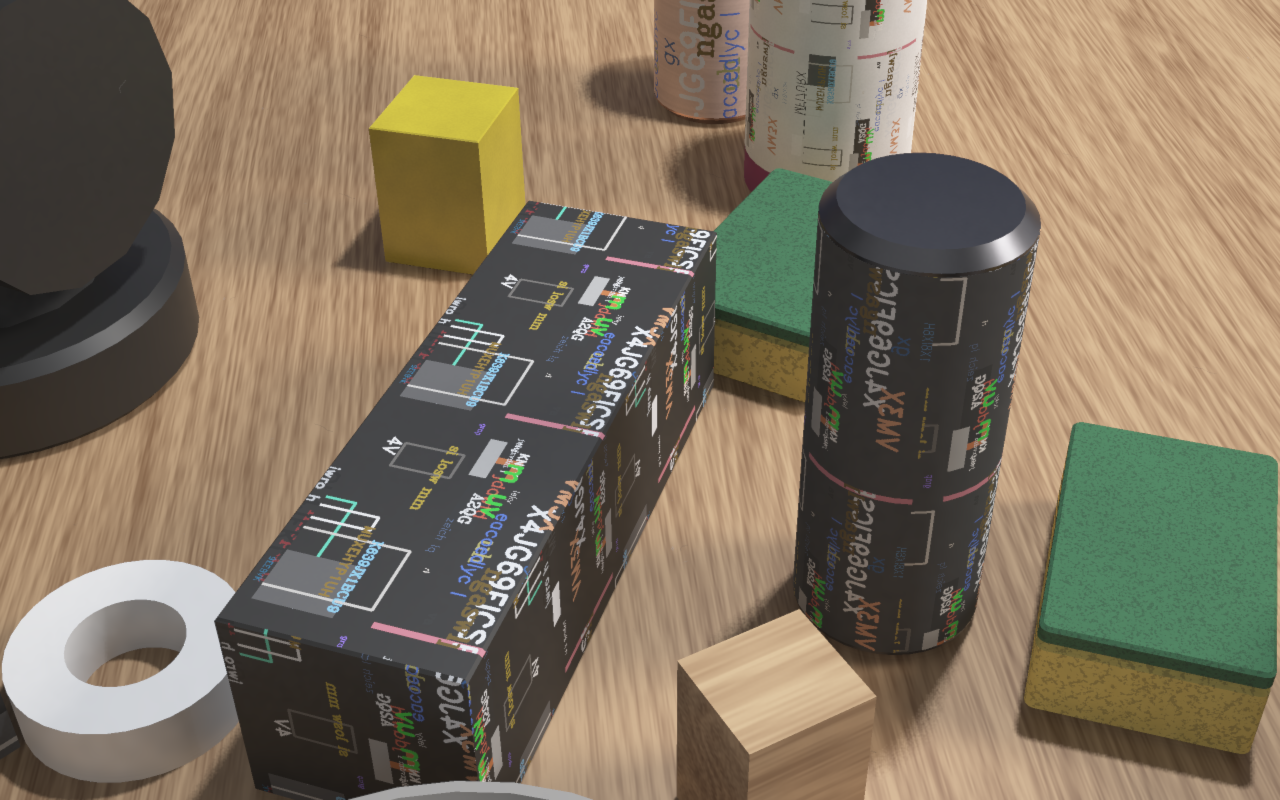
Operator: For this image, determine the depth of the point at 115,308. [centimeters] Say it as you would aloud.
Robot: fifty-two centimetres
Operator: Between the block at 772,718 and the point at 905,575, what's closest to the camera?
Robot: the block at 772,718
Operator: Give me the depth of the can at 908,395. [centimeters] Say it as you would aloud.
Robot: thirty-nine centimetres
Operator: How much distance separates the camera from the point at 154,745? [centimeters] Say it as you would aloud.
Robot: forty-one centimetres
